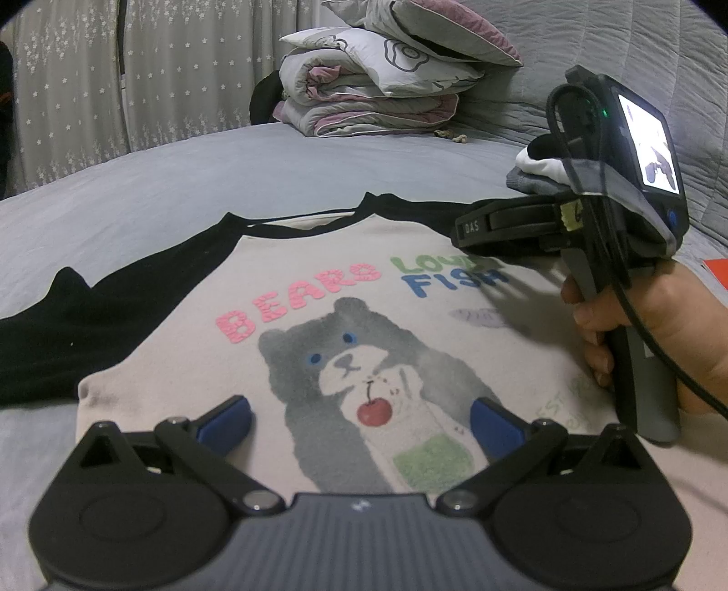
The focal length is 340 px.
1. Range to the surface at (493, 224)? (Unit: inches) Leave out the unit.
6.5
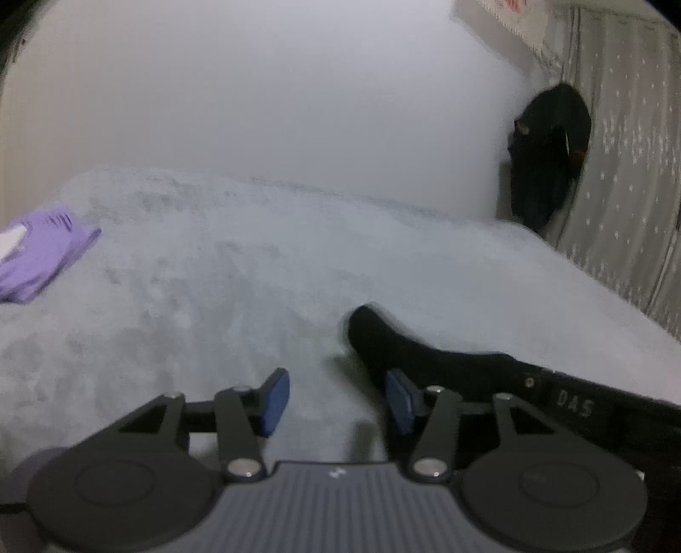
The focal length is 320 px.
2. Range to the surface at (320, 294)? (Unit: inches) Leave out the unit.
13.8
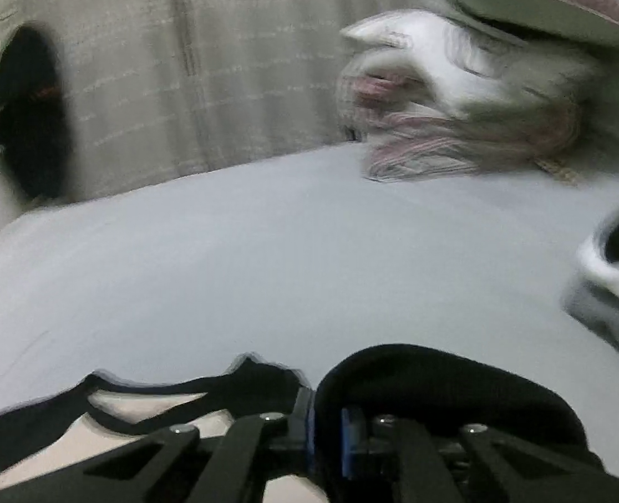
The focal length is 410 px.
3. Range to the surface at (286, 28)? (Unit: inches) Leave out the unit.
79.5
